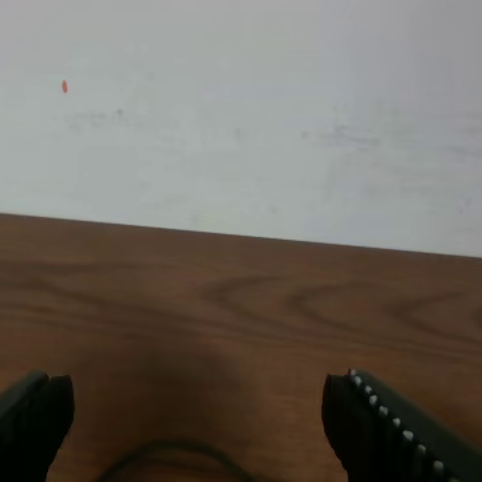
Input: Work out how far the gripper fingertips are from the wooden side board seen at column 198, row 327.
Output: 350 millimetres.
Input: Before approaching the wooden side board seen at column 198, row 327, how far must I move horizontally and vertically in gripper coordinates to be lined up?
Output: 2 millimetres left, 199 millimetres down.
